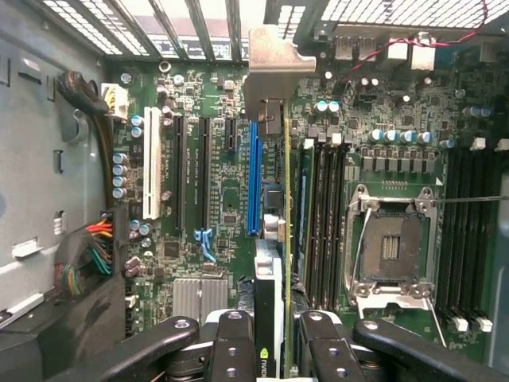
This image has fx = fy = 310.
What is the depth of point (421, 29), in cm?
21.6
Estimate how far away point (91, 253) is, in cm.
21.3
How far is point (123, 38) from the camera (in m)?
0.204
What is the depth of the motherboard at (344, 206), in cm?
25.9
